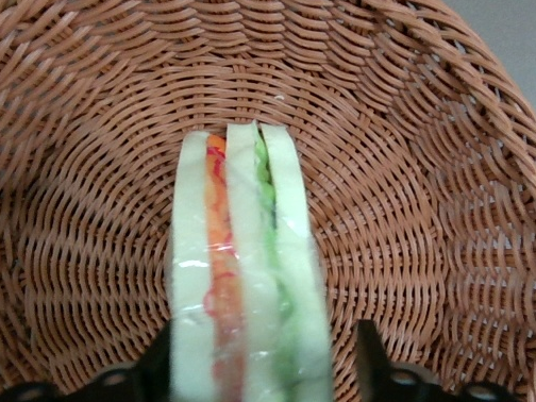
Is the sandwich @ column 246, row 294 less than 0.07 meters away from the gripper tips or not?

yes

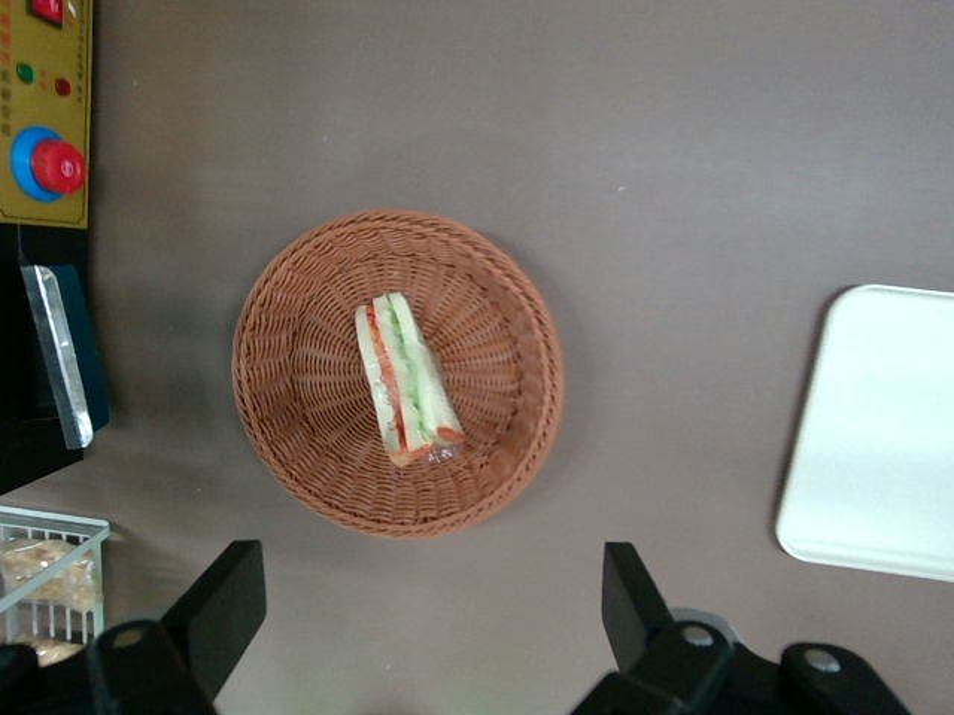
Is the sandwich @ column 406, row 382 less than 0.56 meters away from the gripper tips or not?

yes

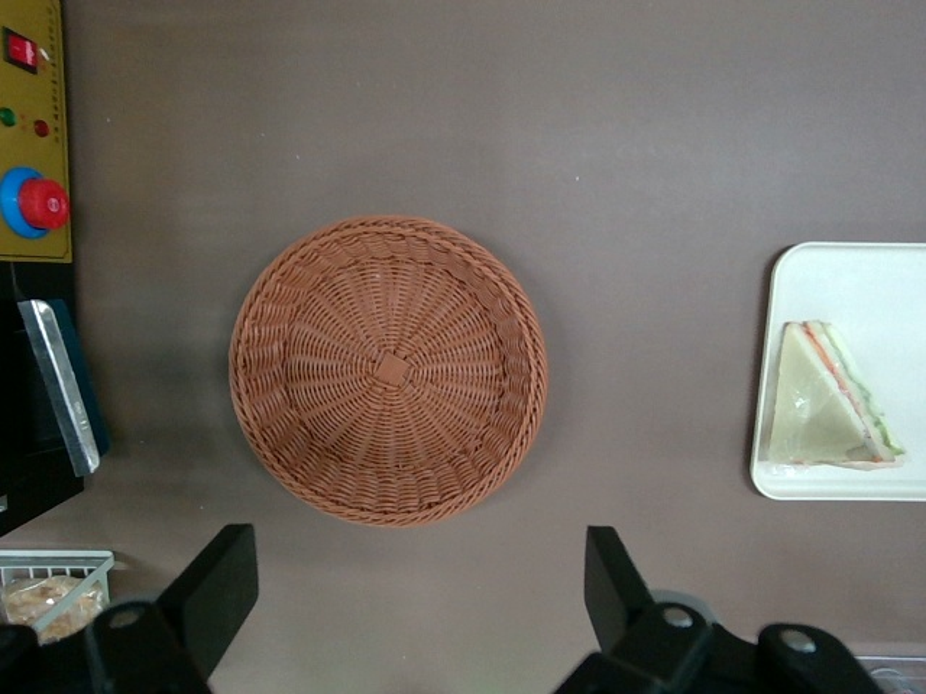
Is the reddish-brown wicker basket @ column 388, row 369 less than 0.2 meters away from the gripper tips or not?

no

